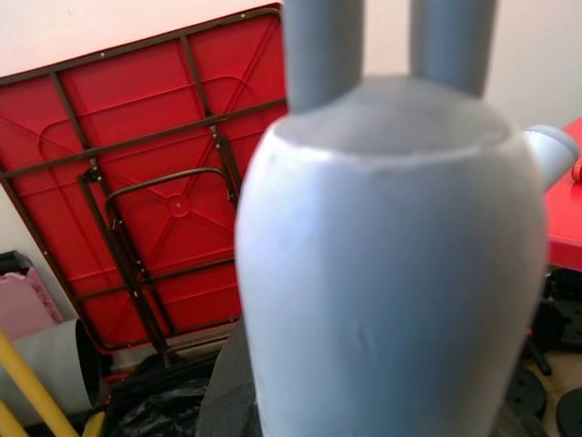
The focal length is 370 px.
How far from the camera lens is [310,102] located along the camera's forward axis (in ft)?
0.29

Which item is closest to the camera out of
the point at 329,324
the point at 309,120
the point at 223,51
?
the point at 329,324

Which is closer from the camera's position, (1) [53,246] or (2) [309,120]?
(2) [309,120]

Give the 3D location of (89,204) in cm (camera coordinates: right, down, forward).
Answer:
(-50.8, -1.9, 91.6)

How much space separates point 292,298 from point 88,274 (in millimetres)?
1131

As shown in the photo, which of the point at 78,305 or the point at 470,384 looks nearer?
the point at 470,384

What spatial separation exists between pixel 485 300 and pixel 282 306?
0.04m

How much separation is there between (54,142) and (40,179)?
0.11 meters

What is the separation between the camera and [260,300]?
0.217 ft

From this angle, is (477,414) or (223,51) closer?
(477,414)

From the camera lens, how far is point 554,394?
2.843ft

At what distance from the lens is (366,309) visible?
0.06 metres

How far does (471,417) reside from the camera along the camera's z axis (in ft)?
0.22

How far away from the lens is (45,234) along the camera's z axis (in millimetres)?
982

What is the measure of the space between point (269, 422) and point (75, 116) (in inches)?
39.74

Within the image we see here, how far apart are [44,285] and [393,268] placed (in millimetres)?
1257

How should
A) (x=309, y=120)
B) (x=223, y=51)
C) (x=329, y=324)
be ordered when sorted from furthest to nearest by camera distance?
1. (x=223, y=51)
2. (x=309, y=120)
3. (x=329, y=324)

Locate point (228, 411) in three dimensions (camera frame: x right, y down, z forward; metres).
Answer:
(-0.011, 0.034, 0.062)

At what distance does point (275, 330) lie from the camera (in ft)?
0.21

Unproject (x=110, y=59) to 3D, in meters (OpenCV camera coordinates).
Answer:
(-0.425, -0.355, 0.855)

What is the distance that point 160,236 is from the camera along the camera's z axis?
0.99 metres

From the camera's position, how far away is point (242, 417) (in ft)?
0.20

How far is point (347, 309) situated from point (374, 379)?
1.3cm
